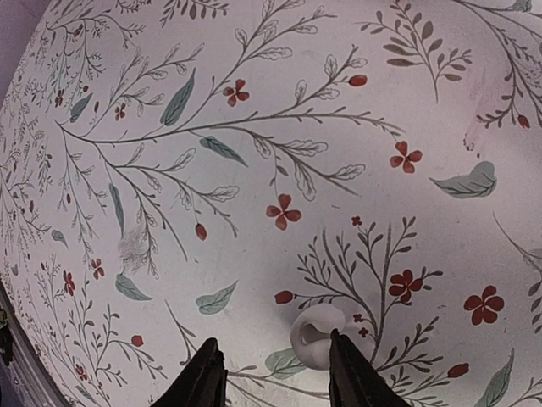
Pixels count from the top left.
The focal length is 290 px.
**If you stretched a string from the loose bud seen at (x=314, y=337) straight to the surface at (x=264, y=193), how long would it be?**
~6.4 centimetres.

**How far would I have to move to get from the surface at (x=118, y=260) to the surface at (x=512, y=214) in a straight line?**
~20.1 centimetres.

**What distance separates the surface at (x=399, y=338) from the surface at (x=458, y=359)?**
~2.9 centimetres.

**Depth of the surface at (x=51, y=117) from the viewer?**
~20.5 centimetres.

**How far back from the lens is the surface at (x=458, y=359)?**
~8.9 centimetres.

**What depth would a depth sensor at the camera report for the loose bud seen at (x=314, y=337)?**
~10.8 centimetres.

